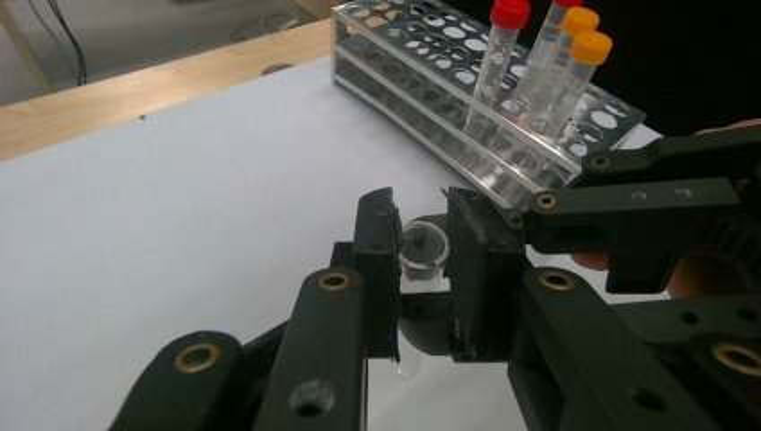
Tell me if the orange cap at <593, 43> would slide into a 4 cm opening without touching the sides. Write 1 for yes and 0 for no.
Answer: 1
Which is closer: the metal rack at <408, 42>, the orange cap at <593, 43>?
Answer: Of the metal rack at <408, 42> and the orange cap at <593, 43>, the camera is closer to the orange cap.
